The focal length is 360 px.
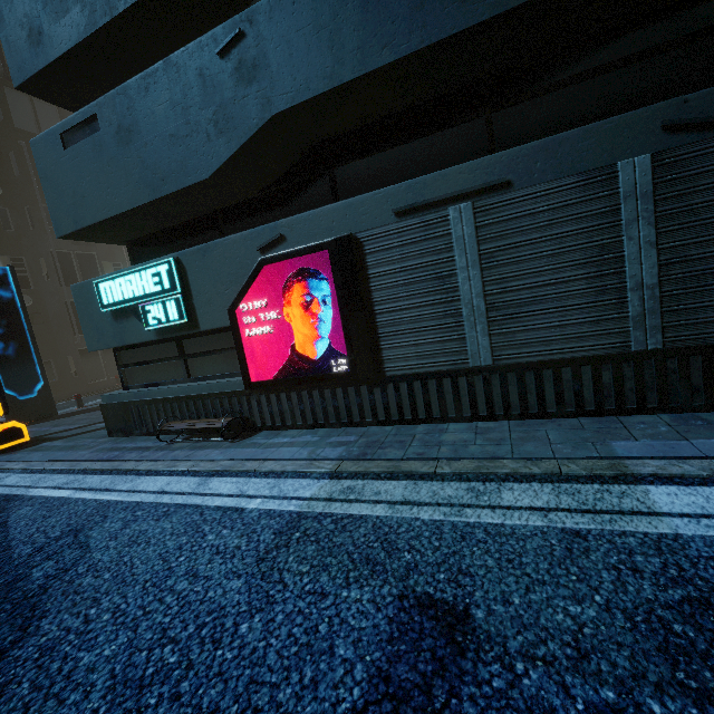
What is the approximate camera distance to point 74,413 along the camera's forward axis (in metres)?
12.9

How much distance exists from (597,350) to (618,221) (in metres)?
1.53

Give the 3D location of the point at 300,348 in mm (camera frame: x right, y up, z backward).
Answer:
(-952, 141, -6035)

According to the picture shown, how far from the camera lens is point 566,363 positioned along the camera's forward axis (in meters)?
4.61

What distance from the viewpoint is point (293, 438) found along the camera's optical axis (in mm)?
5852

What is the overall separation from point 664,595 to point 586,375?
2.94 m

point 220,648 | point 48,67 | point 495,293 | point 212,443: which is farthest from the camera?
point 48,67

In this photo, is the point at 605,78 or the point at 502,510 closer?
the point at 502,510

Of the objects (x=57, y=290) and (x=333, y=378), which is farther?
(x=57, y=290)

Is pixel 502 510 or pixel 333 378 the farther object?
pixel 333 378

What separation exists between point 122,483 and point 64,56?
26.1 ft

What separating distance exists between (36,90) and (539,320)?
10.8 m

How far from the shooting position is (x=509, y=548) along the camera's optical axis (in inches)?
105

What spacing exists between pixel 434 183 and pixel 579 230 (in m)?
1.89

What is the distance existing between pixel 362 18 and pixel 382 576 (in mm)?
6472

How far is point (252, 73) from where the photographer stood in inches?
214

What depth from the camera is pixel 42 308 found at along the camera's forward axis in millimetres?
21703

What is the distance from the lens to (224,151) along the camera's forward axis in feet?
19.2

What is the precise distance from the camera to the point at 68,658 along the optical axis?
239 centimetres

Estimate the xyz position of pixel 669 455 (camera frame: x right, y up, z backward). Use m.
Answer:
(3.00, -0.95, -3.43)

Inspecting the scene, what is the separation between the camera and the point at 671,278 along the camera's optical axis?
160 inches

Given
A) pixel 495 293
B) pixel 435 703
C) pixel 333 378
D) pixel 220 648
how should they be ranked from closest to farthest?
pixel 435 703
pixel 220 648
pixel 495 293
pixel 333 378

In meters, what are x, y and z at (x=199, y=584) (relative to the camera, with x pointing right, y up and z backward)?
(-1.28, -1.84, -2.89)
